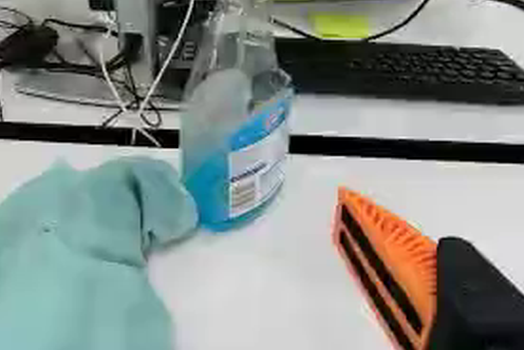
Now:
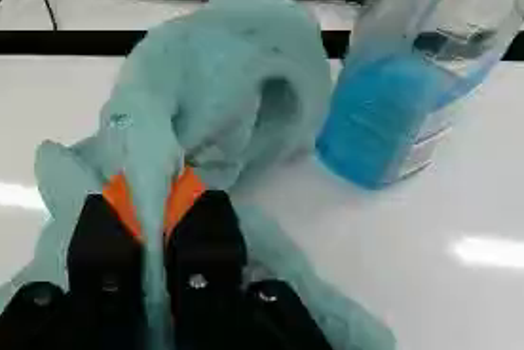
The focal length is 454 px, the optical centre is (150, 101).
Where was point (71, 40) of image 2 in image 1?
[10, 129]
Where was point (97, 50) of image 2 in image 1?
[29, 136]
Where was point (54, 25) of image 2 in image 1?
[0, 118]
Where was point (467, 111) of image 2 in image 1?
[294, 186]
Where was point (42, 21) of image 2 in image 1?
out of view
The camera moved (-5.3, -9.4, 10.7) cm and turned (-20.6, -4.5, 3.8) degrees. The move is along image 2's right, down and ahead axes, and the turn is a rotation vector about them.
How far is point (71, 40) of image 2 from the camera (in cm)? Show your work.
Same point in image 1: (10, 129)
Lens distortion: small
With the camera's turn undone = (10, 129) rotated by (20.6, 4.5, -3.8) degrees = (40, -29)
Disparity in y = -29 - 40 = -69 px
Pixels from centre = -29 - 101 = -130 px
Depth = (focal length × move down - pixels from centre × move ahead) / disparity = (454 × (-9.4) - (-130) × 10.7) / (-69) = (-4267.6 - (-1391)) / (-69) = -2876.6 / (-69) = 41.7 cm
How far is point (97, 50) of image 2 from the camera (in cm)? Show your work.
Same point in image 1: (29, 136)
Lens distortion: small
With the camera's turn undone = (29, 136) rotated by (20.6, 4.5, -3.8) degrees = (60, -23)
Disparity in y = -23 - 50 = -73 px
Pixels from centre = -23 - 101 = -124 px
Depth = (focal length × move down - pixels from centre × move ahead) / disparity = (454 × (-9.4) - (-124) × 10.7) / (-73) = (-4267.6 - (-1326.8)) / (-73) = -2940.8 / (-73) = 40.3 cm
